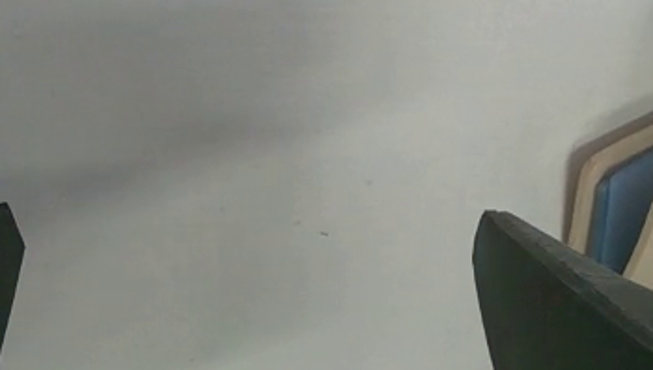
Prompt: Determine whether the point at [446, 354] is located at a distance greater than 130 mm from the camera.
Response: yes

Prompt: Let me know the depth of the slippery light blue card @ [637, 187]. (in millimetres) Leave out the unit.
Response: 271

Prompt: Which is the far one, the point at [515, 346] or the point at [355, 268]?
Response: point at [355, 268]

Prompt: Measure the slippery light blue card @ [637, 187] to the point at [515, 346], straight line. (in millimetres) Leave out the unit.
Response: 160

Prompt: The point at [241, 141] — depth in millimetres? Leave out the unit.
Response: 193

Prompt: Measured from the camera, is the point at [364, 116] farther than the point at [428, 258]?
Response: no

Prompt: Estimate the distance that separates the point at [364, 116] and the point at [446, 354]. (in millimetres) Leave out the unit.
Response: 102

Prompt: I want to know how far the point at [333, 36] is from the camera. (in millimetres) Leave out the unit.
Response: 196

